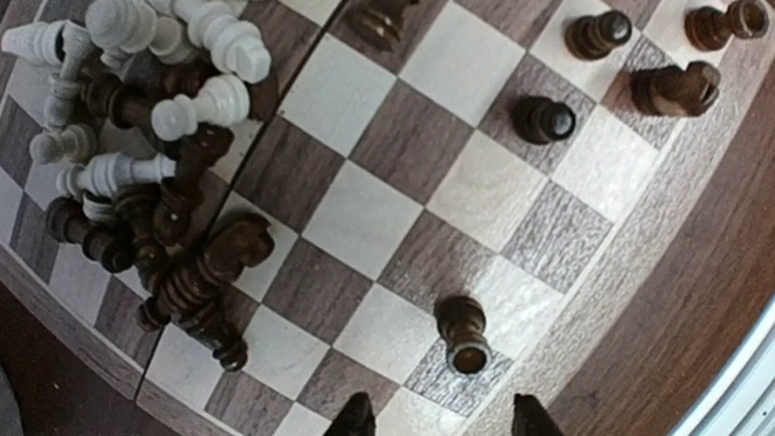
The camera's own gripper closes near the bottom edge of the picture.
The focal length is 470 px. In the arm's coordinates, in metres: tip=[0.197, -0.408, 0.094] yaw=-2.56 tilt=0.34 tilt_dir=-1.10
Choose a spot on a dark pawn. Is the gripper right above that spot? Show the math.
Dark pawn: at (377, 22)
Spot straight below the gripper: (440, 334)
Offset right in the image ≈ -0.018 m
Offset up in the image ≈ 0.094 m
Image right, in the arm's axes = (cos(yaw), sin(yaw)) = (cos(-2.56), sin(-2.56)) = (-0.836, -0.549)
Image up, in the arm's axes = (-sin(yaw), cos(yaw)) = (0.549, -0.836)
Move = offset right * image right + offset up * image up = -0.018 * (-0.836, -0.549) + 0.094 * (0.549, -0.836) = (0.067, -0.069) m
New position = tip + move = (0.197, -0.408) + (0.067, -0.069) = (0.264, -0.477) m
Distance to move = sqrt(0.067^2 + (-0.069)^2) = 0.096 m
Lined up (within 0.02 m)? 0.096 >= 0.02, so no
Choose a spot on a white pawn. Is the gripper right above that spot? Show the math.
White pawn: at (221, 105)
Spot straight below the gripper: (440, 334)
Offset right in the image ≈ -0.061 m
Offset up in the image ≈ 0.070 m
Image right, in the arm's axes = (cos(yaw), sin(yaw)) = (cos(-2.56), sin(-2.56)) = (-0.836, -0.549)
Image up, in the arm's axes = (-sin(yaw), cos(yaw)) = (0.549, -0.836)
Move = offset right * image right + offset up * image up = -0.061 * (-0.836, -0.549) + 0.070 * (0.549, -0.836) = (0.089, -0.025) m
New position = tip + move = (0.197, -0.408) + (0.089, -0.025) = (0.286, -0.433) m
Distance to move = sqrt(0.089^2 + (-0.025)^2) = 0.092 m
Lined up (within 0.02 m)? 0.092 >= 0.02, so no
